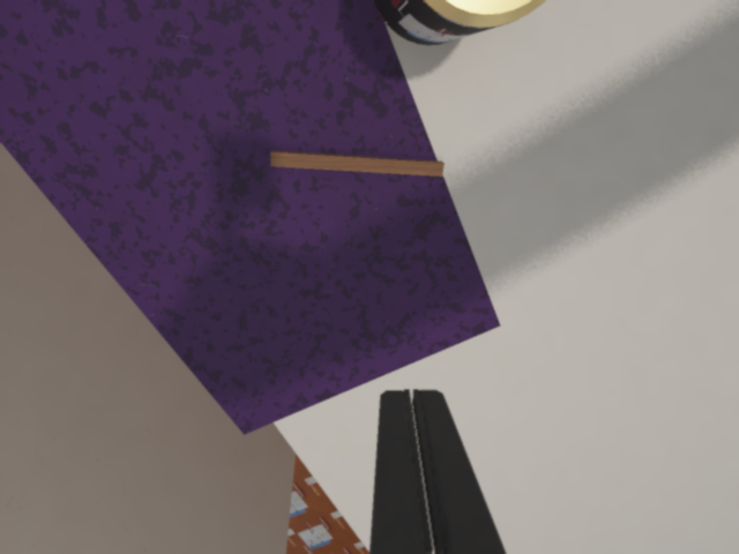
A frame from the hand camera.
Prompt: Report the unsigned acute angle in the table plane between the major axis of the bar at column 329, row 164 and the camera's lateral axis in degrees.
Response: 4°

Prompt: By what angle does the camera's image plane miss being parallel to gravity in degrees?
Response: 64°

